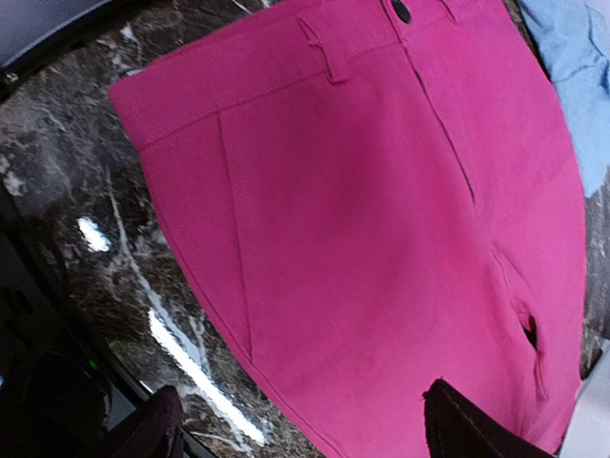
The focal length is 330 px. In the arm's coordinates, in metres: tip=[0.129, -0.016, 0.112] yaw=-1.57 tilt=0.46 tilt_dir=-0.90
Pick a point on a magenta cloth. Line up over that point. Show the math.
Magenta cloth: pixel (363, 178)
Where the gripper would land: (240, 302)
Gap right in the picture ≈ 0.077 m
Gap up in the picture ≈ 0.070 m
Picture right, in the arm's axes = (cos(yaw), sin(yaw)) = (cos(-1.57), sin(-1.57)) = (0.001, -1.000)
Picture up, in the arm's axes = (-sin(yaw), cos(yaw)) = (1.000, 0.001)
Move = gap right × picture right + gap up × picture up = 0.077 × (0.001, -1.000) + 0.070 × (1.000, 0.001) = (0.070, -0.077) m
New position = tip + move = (0.129, -0.016) + (0.070, -0.077) = (0.199, -0.093) m
Distance to move = √(0.070² + (-0.077)²) = 0.104 m
Lined up to begin with (within 0.02 m)? 0.104 ≥ 0.02, so no
